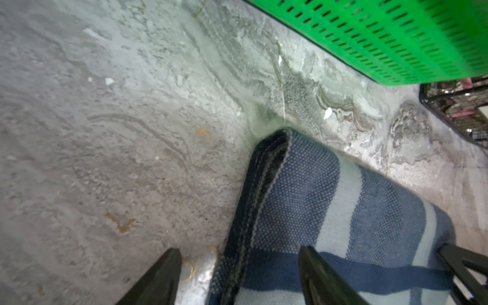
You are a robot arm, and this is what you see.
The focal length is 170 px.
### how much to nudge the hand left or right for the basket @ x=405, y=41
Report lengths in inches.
4.0 right

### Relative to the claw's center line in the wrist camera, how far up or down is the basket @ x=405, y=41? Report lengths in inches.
3.9 up

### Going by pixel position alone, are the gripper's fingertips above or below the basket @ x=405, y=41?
below

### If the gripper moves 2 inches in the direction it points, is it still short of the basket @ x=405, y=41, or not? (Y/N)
Y

